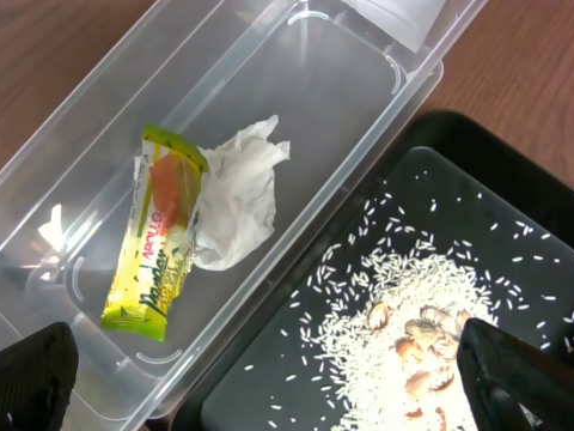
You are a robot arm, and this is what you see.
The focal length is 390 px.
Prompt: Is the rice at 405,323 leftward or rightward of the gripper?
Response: Right.

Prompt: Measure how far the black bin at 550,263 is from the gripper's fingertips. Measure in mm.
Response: 254 millimetres.

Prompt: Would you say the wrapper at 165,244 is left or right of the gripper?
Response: Left.

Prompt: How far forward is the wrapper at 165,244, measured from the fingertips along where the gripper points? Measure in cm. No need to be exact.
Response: 14 centimetres.

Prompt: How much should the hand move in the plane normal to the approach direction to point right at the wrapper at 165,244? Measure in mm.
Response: Left 59 millimetres, then down 46 millimetres.

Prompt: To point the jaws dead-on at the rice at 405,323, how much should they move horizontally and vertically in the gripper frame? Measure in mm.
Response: Right 96 millimetres, then down 100 millimetres.

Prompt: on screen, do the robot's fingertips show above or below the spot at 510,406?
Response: Above.

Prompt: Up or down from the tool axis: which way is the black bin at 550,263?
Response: Down.

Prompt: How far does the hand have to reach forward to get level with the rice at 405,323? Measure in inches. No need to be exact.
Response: 5 inches.

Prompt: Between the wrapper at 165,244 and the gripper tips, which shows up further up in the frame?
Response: The wrapper at 165,244.

